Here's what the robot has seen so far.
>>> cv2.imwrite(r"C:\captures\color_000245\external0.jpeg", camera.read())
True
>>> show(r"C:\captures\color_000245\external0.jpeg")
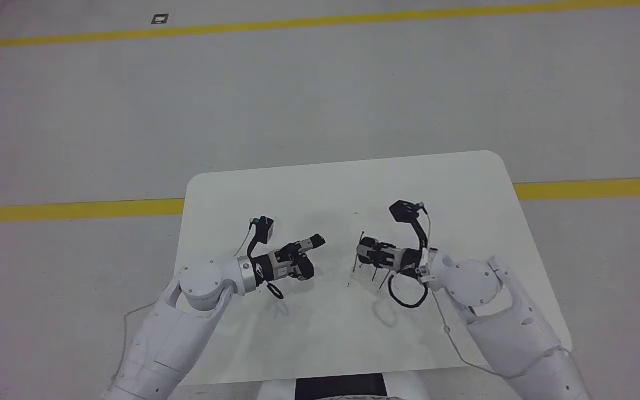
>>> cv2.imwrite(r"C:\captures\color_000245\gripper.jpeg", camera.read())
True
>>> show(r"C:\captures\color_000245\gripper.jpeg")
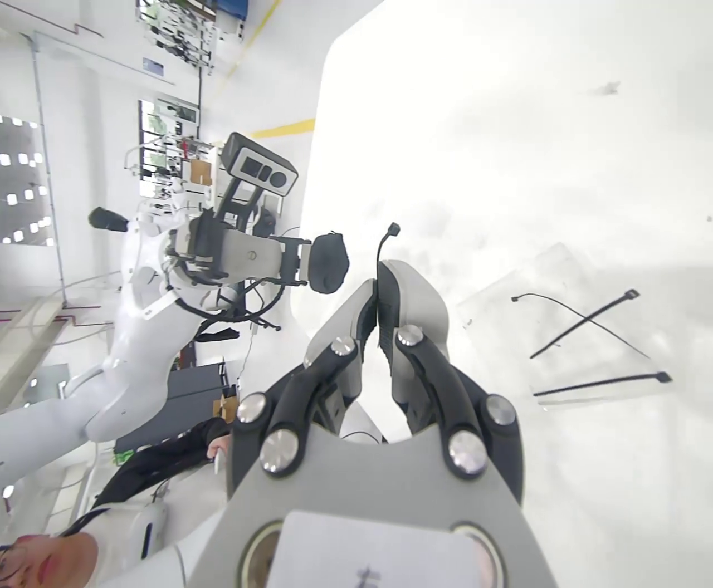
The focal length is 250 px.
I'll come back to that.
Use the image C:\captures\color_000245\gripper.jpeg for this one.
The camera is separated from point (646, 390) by 156 mm.
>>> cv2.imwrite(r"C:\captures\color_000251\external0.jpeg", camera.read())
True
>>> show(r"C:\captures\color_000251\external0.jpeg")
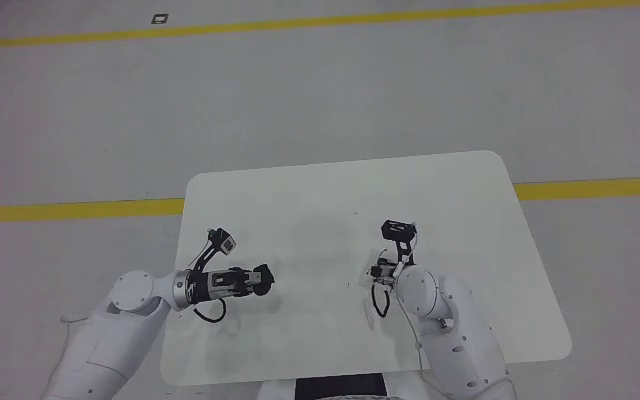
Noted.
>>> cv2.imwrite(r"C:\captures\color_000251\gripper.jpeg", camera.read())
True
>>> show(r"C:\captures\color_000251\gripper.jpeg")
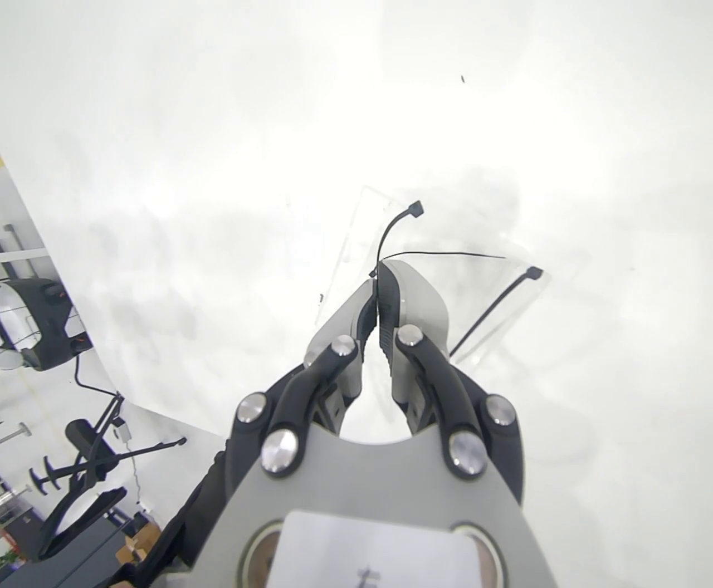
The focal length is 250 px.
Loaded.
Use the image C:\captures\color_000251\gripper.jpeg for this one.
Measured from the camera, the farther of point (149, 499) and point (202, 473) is point (149, 499).
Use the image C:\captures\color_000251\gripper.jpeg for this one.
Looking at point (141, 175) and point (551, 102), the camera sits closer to point (551, 102).
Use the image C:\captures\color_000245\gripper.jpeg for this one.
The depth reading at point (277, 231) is 2855 mm.
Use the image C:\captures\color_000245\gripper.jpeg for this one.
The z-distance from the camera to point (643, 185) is 161 mm.
